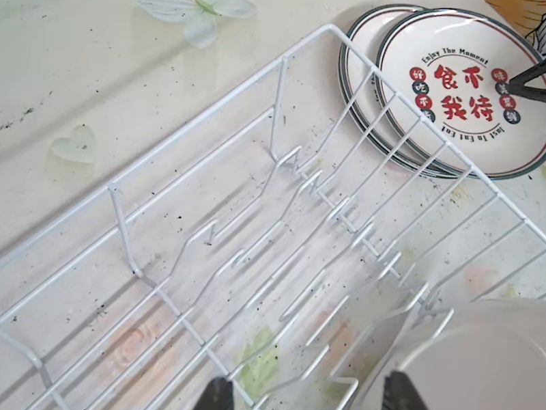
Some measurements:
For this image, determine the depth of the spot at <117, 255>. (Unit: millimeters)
369
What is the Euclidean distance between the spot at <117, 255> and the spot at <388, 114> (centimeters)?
27.3
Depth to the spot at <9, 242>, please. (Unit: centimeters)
35.7
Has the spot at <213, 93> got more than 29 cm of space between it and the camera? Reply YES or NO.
YES
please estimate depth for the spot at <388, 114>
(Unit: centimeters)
44.7
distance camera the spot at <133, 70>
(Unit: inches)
16.7
